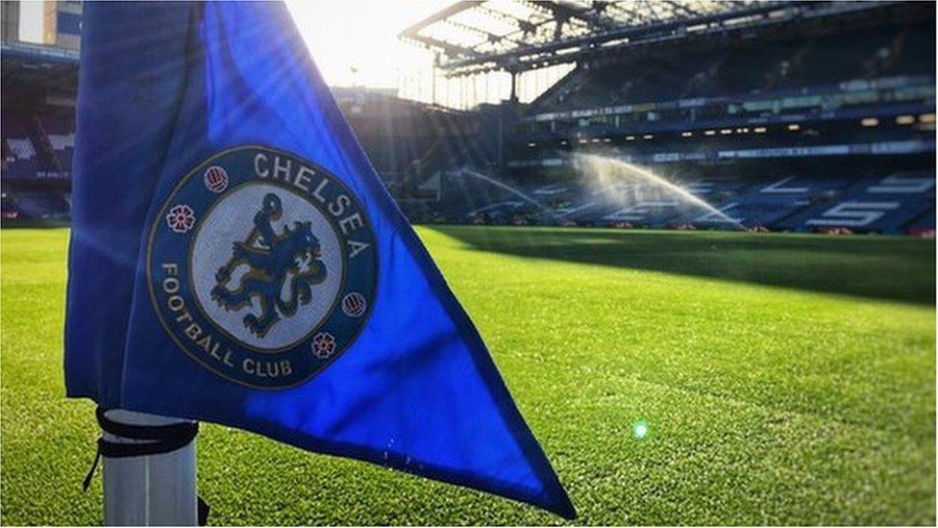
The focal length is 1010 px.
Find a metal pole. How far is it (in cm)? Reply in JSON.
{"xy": [149, 481], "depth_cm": 61.0}
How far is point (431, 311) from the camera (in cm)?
58.8
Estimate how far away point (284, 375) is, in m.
0.584
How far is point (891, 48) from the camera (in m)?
0.663
